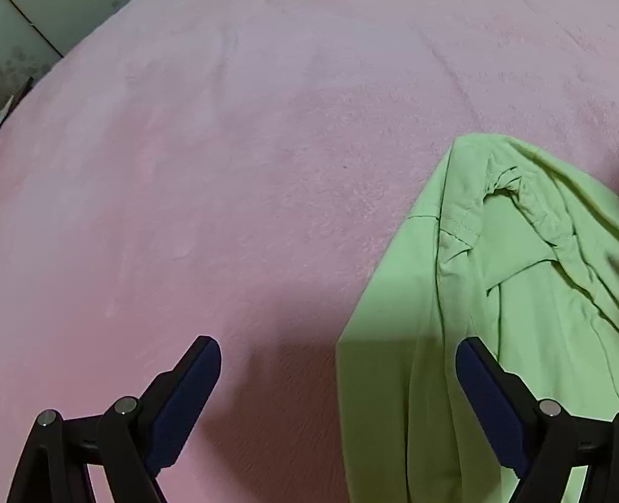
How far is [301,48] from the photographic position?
19.8 cm

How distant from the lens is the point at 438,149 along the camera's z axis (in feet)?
0.49

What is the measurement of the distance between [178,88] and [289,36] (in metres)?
0.10

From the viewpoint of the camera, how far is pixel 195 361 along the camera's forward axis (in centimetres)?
9.3

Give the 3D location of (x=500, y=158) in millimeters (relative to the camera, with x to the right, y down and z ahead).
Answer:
(95, -47, 135)

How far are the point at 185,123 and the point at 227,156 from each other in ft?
0.17

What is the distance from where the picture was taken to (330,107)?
0.17 metres

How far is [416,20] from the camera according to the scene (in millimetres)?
189

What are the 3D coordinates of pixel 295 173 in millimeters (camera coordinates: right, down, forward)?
(-7, -39, 158)

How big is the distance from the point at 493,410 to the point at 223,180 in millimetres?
159

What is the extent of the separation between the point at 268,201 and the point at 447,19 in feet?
0.67

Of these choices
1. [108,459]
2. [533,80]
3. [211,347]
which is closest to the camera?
[108,459]

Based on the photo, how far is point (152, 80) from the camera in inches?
8.97

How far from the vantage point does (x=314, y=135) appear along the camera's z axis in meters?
0.16

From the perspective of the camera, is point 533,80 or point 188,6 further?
point 188,6

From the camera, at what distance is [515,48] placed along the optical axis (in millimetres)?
163

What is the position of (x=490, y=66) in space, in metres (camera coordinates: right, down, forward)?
(0.117, -0.124, 0.161)

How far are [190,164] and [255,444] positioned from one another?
154 mm

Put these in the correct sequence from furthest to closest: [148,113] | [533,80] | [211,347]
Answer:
[148,113]
[533,80]
[211,347]

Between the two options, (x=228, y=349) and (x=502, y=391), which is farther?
(x=228, y=349)

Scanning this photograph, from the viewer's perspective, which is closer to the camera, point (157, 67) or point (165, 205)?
point (165, 205)

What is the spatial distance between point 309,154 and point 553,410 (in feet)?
0.50

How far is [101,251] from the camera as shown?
175 millimetres
